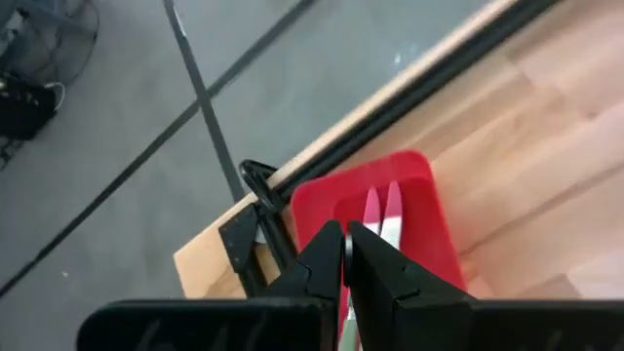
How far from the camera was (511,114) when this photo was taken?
279 millimetres

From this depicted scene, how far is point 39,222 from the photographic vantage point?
2.44 metres

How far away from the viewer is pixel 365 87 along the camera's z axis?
131.0 cm

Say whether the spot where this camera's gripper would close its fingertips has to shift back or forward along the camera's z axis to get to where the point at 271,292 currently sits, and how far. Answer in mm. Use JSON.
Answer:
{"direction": "back", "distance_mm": 51}

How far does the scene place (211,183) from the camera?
1635mm

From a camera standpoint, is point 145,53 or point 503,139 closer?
point 503,139

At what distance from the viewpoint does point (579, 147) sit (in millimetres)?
252

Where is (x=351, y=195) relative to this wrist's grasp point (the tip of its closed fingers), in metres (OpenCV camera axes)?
(0.024, -0.003, 0.183)

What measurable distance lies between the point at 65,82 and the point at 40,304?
5.727 ft

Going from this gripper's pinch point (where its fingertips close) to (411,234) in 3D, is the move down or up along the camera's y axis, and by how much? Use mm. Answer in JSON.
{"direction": "down", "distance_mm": 28}

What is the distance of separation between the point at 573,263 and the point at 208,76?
1842 mm

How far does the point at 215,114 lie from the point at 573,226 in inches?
65.85

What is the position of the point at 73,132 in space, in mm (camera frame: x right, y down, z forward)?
(-1865, -359, 2416)

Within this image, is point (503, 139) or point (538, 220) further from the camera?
point (503, 139)

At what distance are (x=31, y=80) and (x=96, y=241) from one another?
1.94 metres

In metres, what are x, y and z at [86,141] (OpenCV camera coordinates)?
(-1.679, -0.269, 2.297)

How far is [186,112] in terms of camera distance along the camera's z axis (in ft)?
5.96

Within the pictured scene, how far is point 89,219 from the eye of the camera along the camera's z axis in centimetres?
213.5

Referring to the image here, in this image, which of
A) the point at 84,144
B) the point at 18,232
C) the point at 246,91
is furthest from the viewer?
the point at 18,232

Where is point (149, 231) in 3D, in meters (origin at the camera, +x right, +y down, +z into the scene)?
(-0.950, 0.305, 1.806)

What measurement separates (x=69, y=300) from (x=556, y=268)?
2.69 metres

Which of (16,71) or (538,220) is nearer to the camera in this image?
(538,220)

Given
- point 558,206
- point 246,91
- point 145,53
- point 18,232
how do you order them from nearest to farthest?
point 558,206 < point 246,91 < point 145,53 < point 18,232

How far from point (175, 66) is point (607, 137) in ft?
6.92

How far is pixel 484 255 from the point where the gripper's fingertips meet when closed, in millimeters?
218

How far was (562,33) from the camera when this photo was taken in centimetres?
26.9

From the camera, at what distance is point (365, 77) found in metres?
1.32
